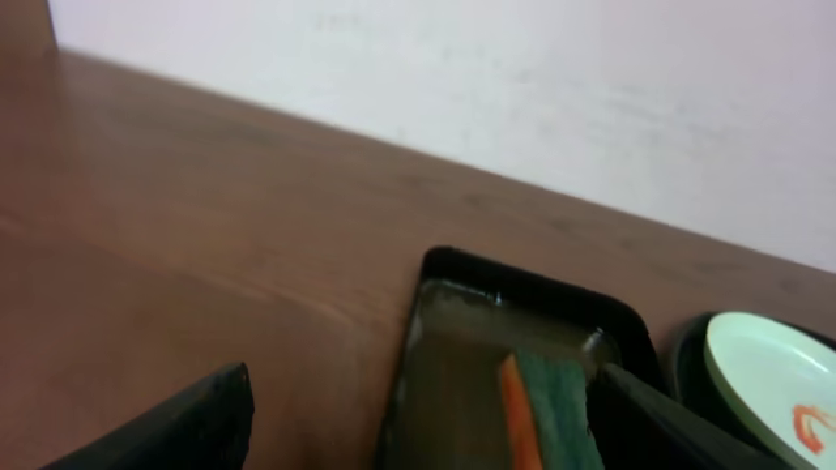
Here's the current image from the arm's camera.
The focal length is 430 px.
Give the horizontal offset in the image from the fingertips to the tray at pixel column 491, row 308. Roughly is fine. Answer: right by 0.06 m
How far forward along the tool axis does the tray at pixel column 491, row 308 sit relative to the gripper's fingertips? Roughly is fine. Answer: 0.23 m
